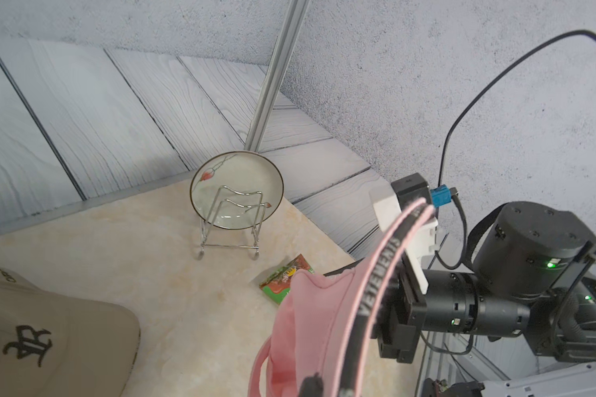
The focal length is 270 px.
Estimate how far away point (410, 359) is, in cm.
23.1
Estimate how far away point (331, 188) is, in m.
0.738
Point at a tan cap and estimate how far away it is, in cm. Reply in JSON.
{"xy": [33, 354], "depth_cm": 28.9}
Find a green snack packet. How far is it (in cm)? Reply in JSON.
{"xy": [275, 285], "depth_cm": 53.0}
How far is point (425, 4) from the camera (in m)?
0.527
